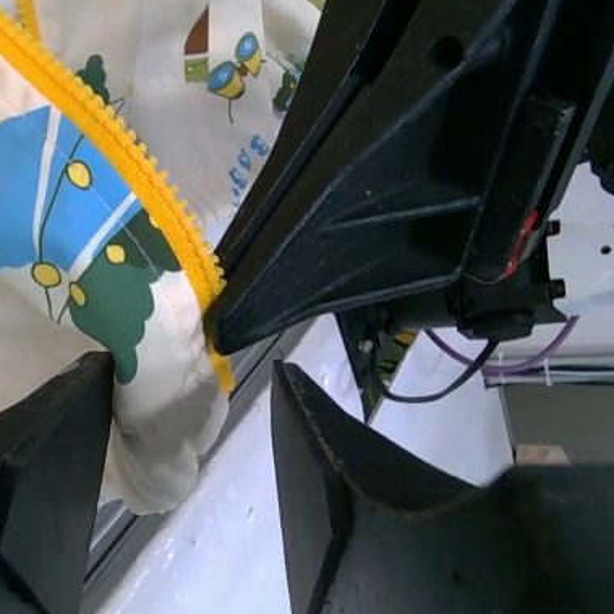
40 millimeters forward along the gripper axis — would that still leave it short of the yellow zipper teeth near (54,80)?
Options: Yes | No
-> No
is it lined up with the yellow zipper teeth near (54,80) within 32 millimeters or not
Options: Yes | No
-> No
